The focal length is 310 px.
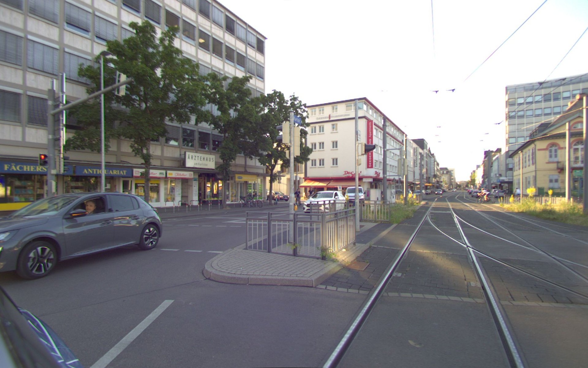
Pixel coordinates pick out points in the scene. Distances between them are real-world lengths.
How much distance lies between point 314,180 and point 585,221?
1489 inches

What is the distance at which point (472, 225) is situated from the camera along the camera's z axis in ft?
45.0

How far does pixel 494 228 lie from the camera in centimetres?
1240

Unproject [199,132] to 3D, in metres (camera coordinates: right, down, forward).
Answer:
(-8.32, -4.56, 28.23)

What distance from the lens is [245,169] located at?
34079 mm

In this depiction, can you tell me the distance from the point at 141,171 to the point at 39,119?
249 inches

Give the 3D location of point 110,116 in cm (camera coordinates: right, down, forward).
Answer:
(-1090, -395, 1862)

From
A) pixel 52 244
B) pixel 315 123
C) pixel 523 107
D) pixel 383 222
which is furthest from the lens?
pixel 523 107

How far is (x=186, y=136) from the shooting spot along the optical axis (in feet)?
100

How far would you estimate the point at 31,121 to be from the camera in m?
17.4

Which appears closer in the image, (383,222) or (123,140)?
(383,222)

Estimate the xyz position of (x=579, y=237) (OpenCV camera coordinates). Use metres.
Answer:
(9.53, 1.75, 10.04)

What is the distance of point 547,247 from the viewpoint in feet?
27.0

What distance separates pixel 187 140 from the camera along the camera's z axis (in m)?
27.0

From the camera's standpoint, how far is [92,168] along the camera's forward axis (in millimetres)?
19086

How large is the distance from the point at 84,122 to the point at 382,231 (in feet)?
55.3

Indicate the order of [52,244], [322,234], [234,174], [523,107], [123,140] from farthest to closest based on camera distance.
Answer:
[523,107]
[234,174]
[123,140]
[322,234]
[52,244]

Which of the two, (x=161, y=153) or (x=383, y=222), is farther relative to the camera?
(x=161, y=153)

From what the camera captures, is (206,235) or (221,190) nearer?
(206,235)

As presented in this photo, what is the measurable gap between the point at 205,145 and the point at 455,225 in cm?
2752

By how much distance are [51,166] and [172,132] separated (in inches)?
476

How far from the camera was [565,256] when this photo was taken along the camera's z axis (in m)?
7.13

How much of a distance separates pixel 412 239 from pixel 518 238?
3.34 metres
